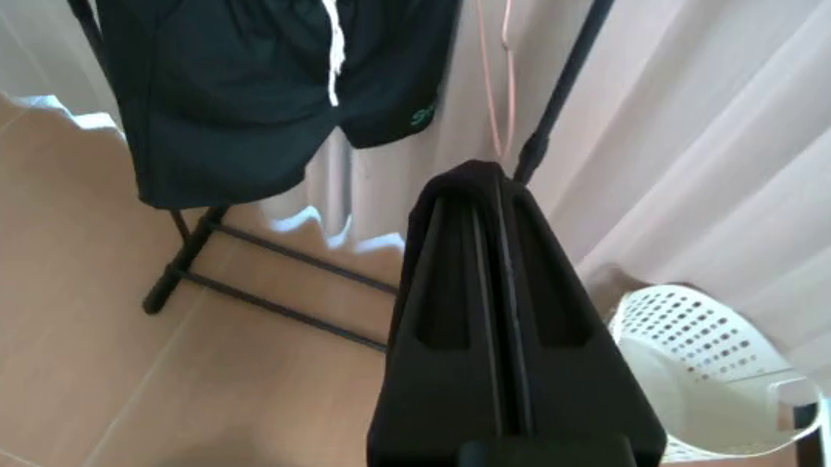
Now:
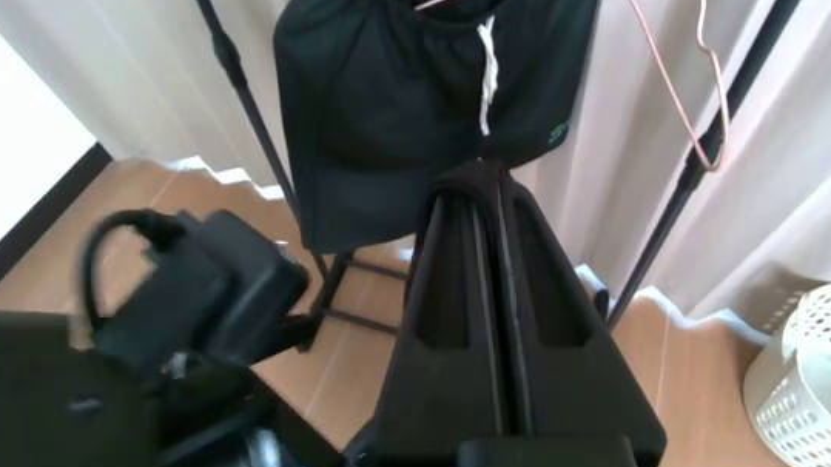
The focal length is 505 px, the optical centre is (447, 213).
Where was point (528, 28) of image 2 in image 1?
[385, 7]
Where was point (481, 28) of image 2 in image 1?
out of view
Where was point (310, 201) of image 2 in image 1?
[143, 150]
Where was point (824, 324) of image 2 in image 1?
[648, 322]
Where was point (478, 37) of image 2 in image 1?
[321, 4]
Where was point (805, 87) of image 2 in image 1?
[640, 105]
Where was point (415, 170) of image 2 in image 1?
[263, 132]
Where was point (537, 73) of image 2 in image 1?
[395, 53]
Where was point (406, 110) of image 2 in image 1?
[250, 68]
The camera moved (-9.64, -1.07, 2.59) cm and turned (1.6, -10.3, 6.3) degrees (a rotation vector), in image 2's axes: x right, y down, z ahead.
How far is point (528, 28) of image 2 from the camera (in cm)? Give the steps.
Match in image 1: (385, 7)
Lens distortion: small
Corrected for the turn = (385, 7) rotated by (-1.6, 10.3, -6.3) degrees = (455, 28)
Shift in x = 455 - 528 = -73 px
Pixels from centre = 455 - 447 = 8 px
Depth = (focal length * move right - pixels from centre * move ahead) / shift = (505 * (-9.64) - 8 * 2.59) / (-73) = (-4868.2 - 20.72) / (-73) = -4888.92 / (-73) = 67.0 cm
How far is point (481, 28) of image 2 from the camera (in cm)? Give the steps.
Match in image 1: out of view, so can't triangulate
Depth by eye ~ 56.2 cm
